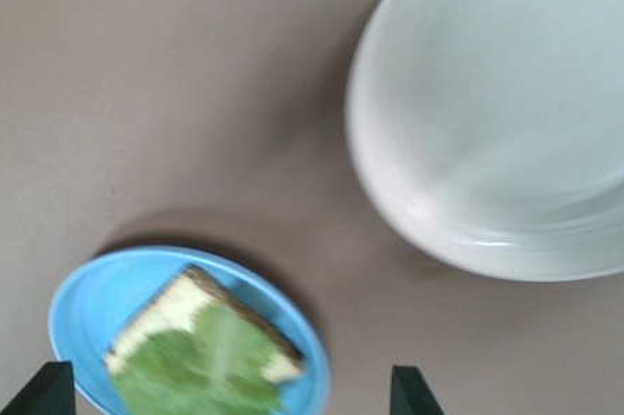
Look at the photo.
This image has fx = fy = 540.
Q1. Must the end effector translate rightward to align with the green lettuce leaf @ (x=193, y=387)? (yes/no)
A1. no

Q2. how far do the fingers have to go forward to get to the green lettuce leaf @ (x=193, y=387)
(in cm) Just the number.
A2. 20.1

